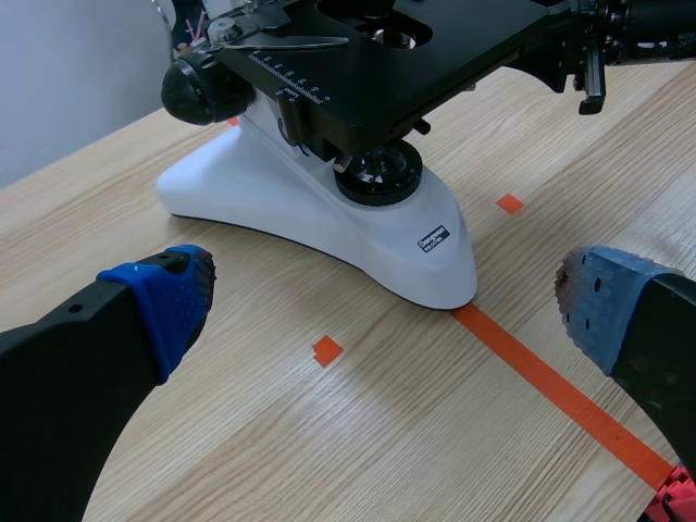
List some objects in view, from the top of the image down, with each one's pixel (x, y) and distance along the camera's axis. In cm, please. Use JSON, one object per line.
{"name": "white microscope", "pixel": [326, 95], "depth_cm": 20.0}
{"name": "orange tape square", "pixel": [510, 203], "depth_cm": 39.1}
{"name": "orange tape strip", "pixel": [326, 349], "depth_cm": 32.3}
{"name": "orange tape strip", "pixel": [646, 463], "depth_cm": 26.3}

